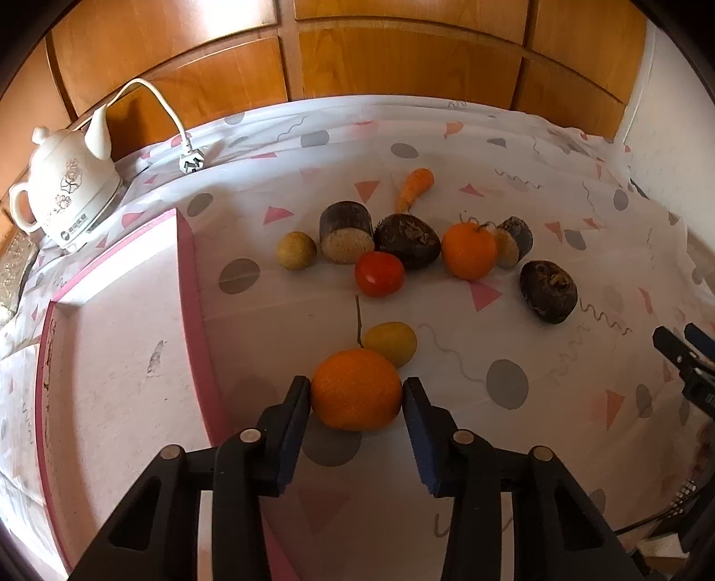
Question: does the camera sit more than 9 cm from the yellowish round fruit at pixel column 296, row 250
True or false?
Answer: true

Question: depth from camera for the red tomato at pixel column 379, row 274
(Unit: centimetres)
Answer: The camera is 15.3 cm from the red tomato at pixel column 379, row 274.

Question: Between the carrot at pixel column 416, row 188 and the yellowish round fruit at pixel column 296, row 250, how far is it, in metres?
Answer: About 0.124 m.

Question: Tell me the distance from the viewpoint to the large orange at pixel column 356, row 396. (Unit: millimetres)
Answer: I'd say 104 mm.

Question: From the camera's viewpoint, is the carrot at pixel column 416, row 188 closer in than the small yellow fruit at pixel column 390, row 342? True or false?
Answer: false

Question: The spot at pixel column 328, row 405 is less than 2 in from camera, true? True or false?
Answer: false

